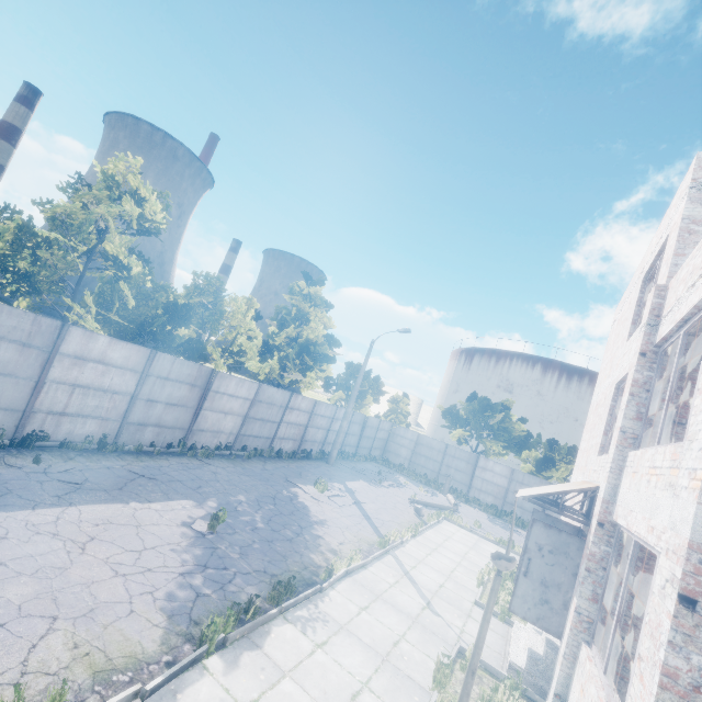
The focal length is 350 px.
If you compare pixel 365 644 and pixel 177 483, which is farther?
pixel 177 483

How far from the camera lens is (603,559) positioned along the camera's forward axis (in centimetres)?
658

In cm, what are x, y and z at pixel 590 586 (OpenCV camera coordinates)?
(448, 440, 656)

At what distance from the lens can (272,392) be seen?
1922 cm

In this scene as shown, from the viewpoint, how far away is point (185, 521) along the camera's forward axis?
9.39 m

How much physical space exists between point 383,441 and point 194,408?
75.0 feet

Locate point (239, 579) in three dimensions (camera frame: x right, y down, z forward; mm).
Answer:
(-2457, 5047, 7746)

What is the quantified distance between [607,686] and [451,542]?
11848 mm

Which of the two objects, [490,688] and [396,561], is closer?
[490,688]

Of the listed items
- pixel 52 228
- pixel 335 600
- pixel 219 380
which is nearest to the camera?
pixel 335 600

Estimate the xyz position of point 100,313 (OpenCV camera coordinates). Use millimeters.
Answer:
(-9729, -1469, 13625)

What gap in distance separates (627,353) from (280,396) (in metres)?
15.6

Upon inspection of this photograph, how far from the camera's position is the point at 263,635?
638 cm

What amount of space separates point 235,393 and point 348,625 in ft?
38.0

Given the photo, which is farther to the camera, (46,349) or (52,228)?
(52,228)

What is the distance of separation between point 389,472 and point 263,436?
13.6 m

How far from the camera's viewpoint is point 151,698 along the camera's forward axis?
4609 mm

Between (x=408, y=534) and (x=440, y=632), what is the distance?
5813 mm

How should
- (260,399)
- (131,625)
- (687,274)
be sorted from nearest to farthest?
(131,625), (687,274), (260,399)

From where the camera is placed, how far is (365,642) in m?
7.20

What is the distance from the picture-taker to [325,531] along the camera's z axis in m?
12.1

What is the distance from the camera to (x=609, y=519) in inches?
264

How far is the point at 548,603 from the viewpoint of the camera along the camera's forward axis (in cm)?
785
